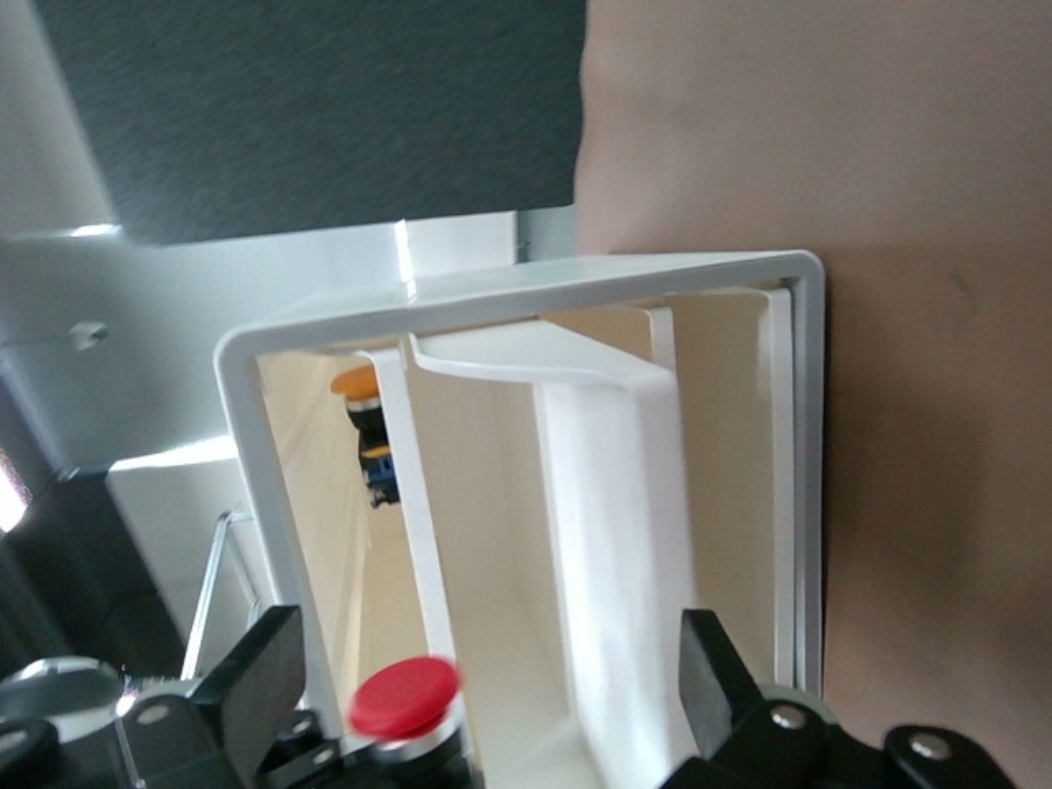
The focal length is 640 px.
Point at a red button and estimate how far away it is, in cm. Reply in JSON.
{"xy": [403, 699], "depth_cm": 22.4}
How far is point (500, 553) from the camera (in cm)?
59.7
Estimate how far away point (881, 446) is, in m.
0.304
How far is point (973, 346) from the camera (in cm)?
24.6
